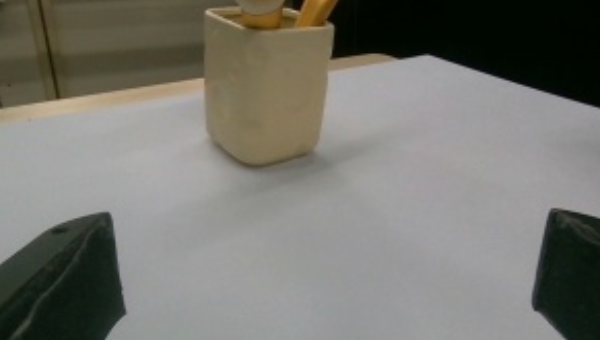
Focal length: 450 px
The additional distance from the camera to the spot at pixel [502, 46], beyond the spot at pixel [81, 262], is 102 centimeters.
The spot at pixel [227, 306] has a depth from the camera of 23 centimeters.
Looking at the spot at pixel [184, 293] and the spot at pixel [215, 124], the one further back is the spot at pixel [215, 124].
The depth of the spot at pixel [143, 151] is 37 centimeters.
Seen from the camera, the spot at pixel [382, 262] lies at a depth of 28 centimeters.
